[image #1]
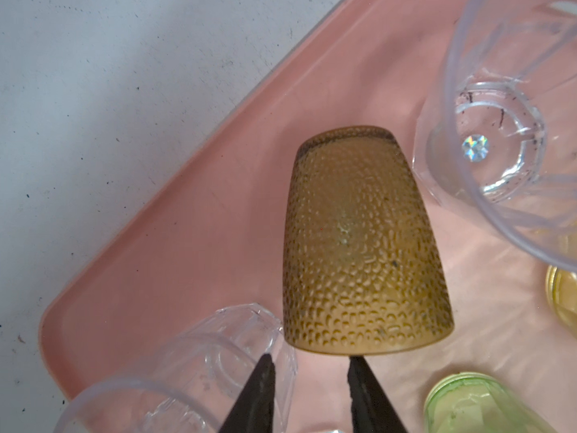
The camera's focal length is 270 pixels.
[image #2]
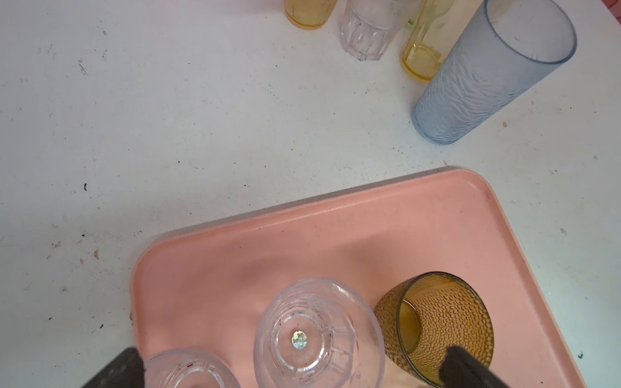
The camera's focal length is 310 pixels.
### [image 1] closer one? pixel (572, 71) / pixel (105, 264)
Pixel (572, 71).

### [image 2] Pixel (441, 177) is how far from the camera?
Roughly 35.9 centimetres.

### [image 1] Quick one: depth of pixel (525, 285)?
Roughly 13.8 centimetres.

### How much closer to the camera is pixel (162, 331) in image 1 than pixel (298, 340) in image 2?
7.6 centimetres.

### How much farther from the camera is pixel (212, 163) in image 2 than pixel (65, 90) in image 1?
11.0 centimetres.

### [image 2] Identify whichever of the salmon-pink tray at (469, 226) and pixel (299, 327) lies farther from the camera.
The salmon-pink tray at (469, 226).

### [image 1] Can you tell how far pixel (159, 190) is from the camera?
Roughly 19.6 centimetres.

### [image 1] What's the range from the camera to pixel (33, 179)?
Roughly 22.2 centimetres.

